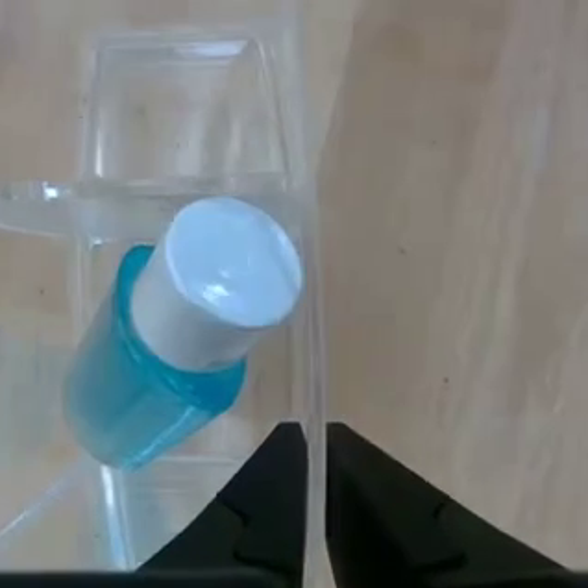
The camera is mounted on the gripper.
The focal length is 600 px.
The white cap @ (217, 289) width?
The white cap @ (217, 289) has a width of 20 mm.

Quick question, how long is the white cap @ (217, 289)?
Tip to tip, the white cap @ (217, 289) measures about 28 mm.

